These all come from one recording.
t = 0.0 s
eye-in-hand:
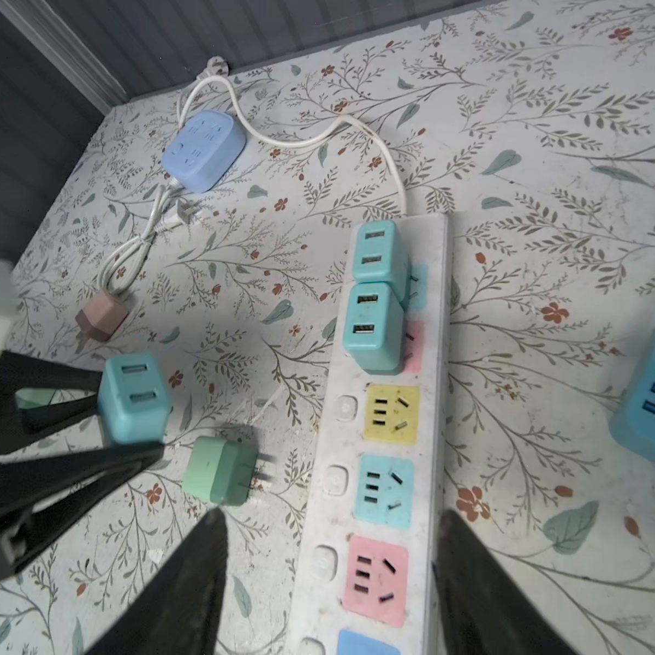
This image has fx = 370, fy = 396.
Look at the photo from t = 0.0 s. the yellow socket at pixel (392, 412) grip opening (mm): 33
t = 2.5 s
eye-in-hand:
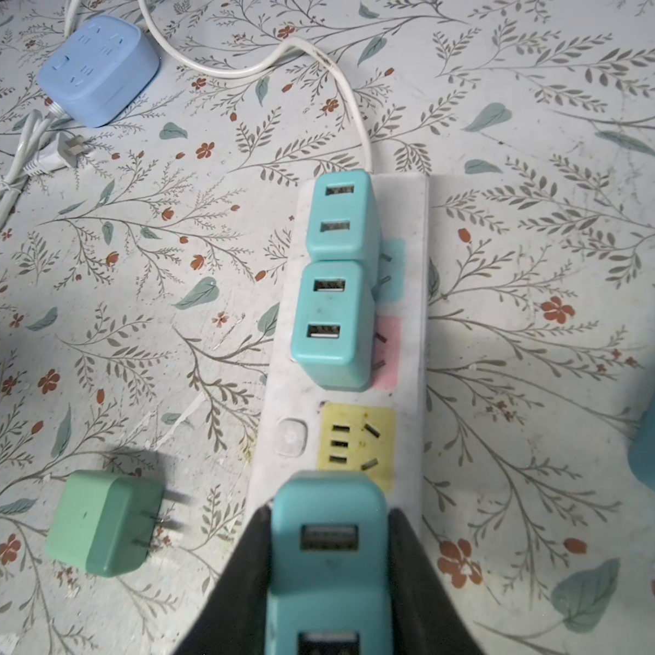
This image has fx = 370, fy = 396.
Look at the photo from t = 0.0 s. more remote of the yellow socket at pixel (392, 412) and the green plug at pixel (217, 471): green plug
